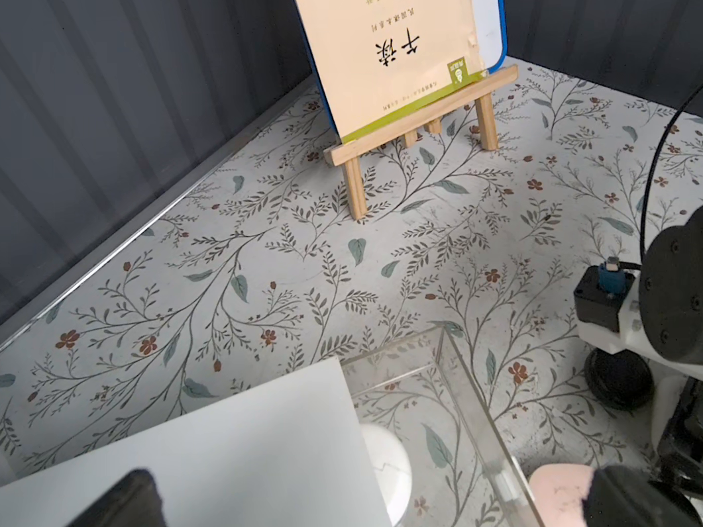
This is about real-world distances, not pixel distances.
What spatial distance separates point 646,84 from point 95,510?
71.8cm

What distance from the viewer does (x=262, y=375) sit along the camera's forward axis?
38.1 cm

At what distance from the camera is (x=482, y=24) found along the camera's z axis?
416 mm

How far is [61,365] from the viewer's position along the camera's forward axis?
0.401m

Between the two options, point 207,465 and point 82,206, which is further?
point 82,206

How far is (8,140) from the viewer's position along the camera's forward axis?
38.7cm

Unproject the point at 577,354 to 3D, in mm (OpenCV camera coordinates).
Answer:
(188, 70, 366)

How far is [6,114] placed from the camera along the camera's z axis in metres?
0.376

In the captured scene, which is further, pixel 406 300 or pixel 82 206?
pixel 82 206

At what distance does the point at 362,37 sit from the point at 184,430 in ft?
1.018

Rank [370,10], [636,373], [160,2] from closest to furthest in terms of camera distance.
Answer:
1. [636,373]
2. [370,10]
3. [160,2]

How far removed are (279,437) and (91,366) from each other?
0.269 meters

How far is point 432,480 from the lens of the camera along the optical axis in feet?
1.069

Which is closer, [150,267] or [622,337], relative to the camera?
[622,337]

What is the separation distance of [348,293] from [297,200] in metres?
0.127

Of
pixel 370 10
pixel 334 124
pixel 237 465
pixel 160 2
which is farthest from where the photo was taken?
pixel 160 2

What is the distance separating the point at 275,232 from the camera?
46.4 centimetres

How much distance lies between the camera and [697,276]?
167mm

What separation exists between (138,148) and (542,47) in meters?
0.562

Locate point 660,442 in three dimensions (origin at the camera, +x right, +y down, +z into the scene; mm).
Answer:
(183, 98, 262)

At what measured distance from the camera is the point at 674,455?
0.252 meters

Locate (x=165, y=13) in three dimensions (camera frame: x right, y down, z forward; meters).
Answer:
(-0.184, -0.234, 0.441)

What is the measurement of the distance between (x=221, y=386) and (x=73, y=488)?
6.89 inches
